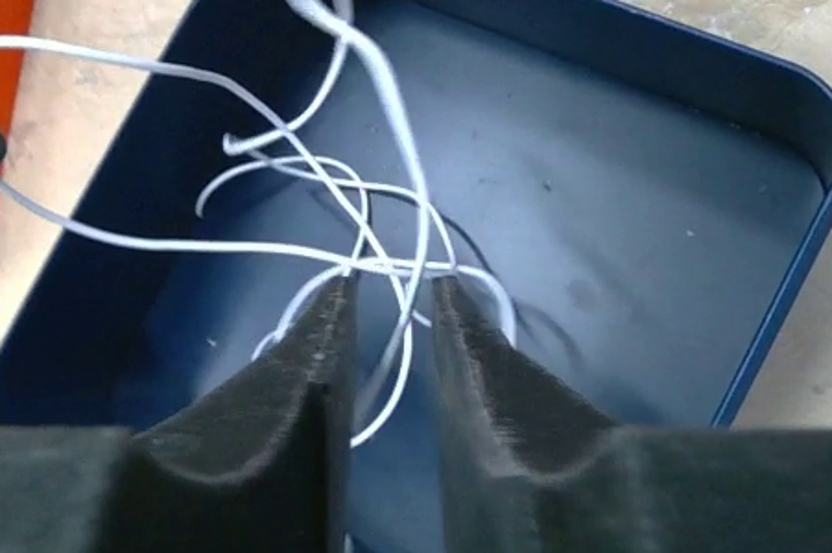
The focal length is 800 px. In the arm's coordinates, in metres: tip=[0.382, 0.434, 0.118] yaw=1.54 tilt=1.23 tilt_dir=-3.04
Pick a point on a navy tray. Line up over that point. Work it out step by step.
Navy tray: pixel (637, 150)
Spot straight below the gripper: (513, 356)
Error right in the image ≈ 0.041 m
Error up in the image ≈ 0.059 m
Image right, in the arm's axes = (cos(yaw), sin(yaw)) = (cos(1.54), sin(1.54)) = (0.031, 1.000)
Image up, in the arm's axes = (-sin(yaw), cos(yaw)) = (-1.000, 0.031)
Move = error right · image right + error up · image up = 0.041 · (0.031, 1.000) + 0.059 · (-1.000, 0.031) = (-0.058, 0.043) m
Target = tip + move = (0.382, 0.434) + (-0.058, 0.043) = (0.324, 0.477) m
Length of the move = √((-0.058)² + 0.043²) = 0.072 m
Lined up to begin with (within 0.02 m)? 0.072 ≥ 0.02, so no
